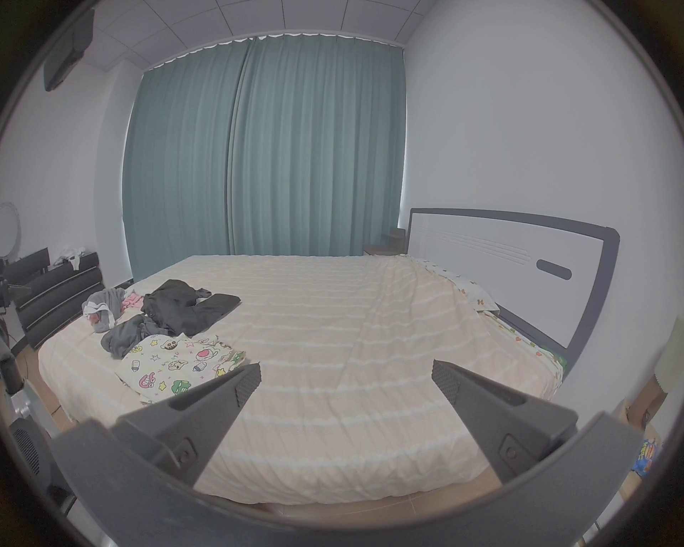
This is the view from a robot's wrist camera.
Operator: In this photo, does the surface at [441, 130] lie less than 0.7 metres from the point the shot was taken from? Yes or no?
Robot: No.
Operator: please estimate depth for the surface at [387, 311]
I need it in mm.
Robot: Roughly 688 millimetres.
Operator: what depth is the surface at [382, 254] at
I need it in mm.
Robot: Roughly 1693 millimetres.
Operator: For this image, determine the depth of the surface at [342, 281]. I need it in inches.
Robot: Roughly 39.5 inches.
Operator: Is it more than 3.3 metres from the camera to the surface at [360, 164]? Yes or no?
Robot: No.
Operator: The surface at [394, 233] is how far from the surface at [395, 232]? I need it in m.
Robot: Roughly 0.021 metres.
